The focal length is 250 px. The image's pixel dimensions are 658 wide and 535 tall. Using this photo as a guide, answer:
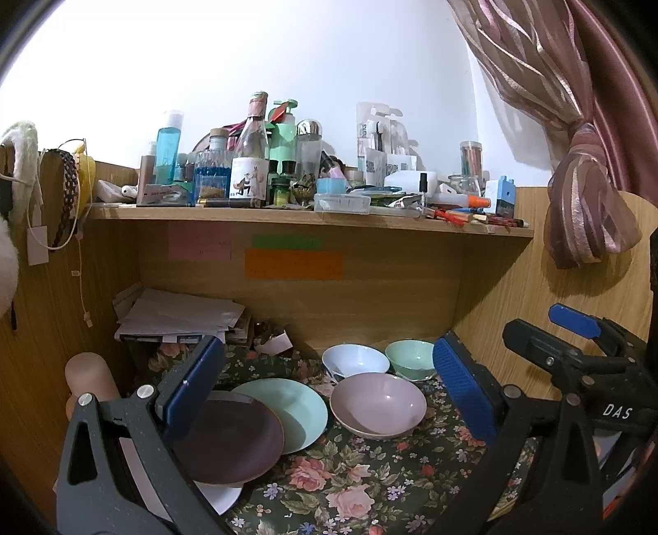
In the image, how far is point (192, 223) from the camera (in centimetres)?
46.6

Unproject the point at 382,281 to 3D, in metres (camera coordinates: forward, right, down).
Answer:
(0.567, 0.121, 0.037)

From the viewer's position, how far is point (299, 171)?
1.222 feet

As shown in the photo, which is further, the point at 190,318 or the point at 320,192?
the point at 190,318

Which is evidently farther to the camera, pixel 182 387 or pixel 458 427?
pixel 458 427

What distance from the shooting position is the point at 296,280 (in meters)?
0.531

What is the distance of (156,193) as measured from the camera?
27.3 cm

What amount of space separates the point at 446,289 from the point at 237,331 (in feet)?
1.661

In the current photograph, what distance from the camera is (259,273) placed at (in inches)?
20.22

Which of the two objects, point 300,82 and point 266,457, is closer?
point 266,457

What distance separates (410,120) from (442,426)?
2.111ft

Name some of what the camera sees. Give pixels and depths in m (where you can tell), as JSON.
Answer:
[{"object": "wooden shelf", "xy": [288, 216], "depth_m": 0.284}, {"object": "mint green plate", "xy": [296, 408], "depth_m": 0.392}, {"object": "mint bowl", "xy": [409, 358], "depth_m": 0.572}, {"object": "dark purple plate", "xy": [235, 440], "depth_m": 0.291}, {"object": "pale blue bowl", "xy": [356, 362], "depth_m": 0.542}, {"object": "white plate", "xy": [220, 496]}]

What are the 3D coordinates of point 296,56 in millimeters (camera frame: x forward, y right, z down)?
(432, -76, -482)

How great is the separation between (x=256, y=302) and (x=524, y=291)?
0.554 metres

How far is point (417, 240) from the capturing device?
1.849ft

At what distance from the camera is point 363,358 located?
547mm

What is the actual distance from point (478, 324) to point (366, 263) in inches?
12.24

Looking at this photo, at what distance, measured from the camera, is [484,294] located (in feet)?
1.637
